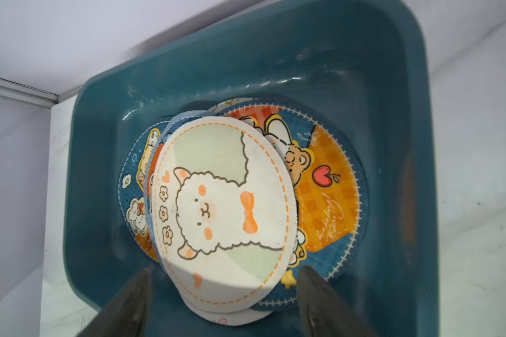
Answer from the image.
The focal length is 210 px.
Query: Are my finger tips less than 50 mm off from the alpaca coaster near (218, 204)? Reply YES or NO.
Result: NO
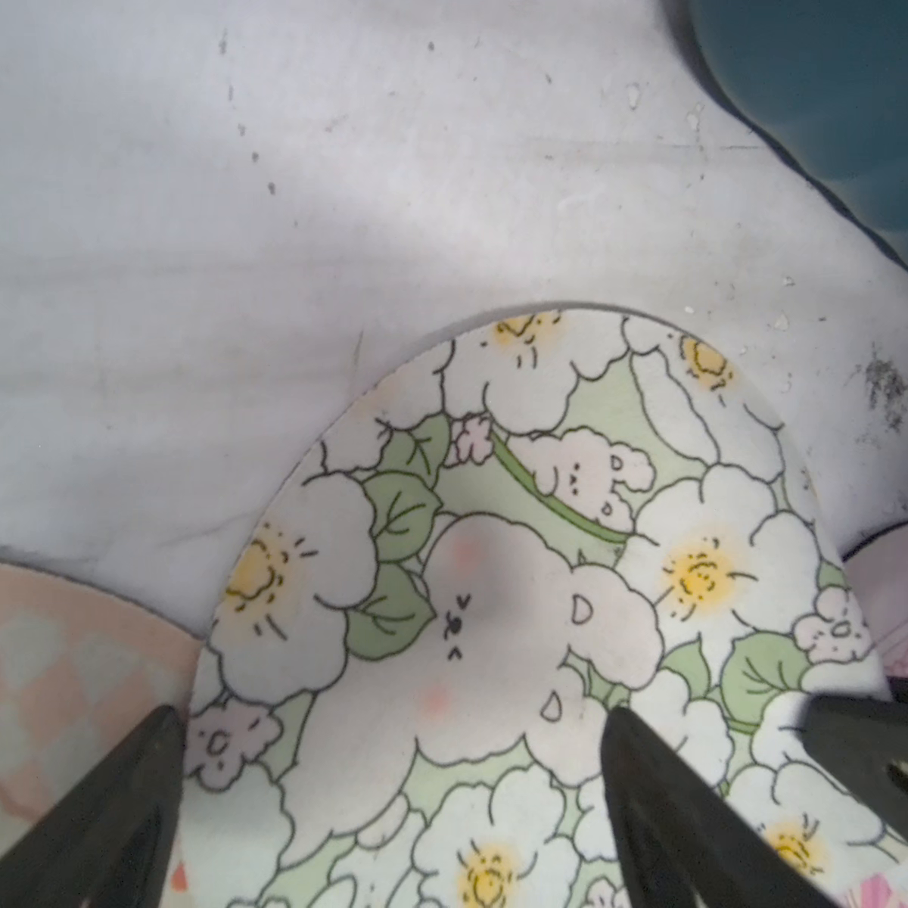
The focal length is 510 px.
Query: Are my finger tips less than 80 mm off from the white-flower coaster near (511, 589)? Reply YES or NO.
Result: YES
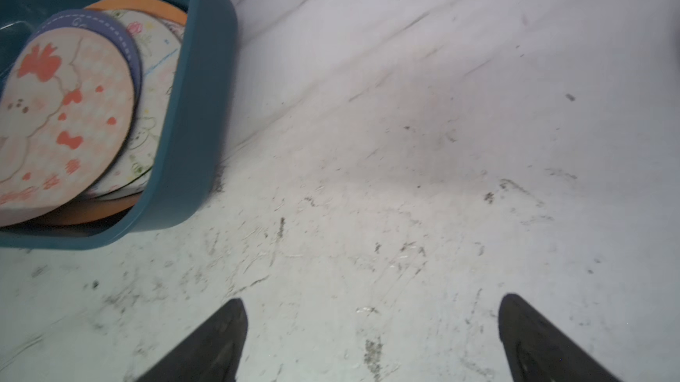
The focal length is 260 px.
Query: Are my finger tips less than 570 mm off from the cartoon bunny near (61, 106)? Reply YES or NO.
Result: YES
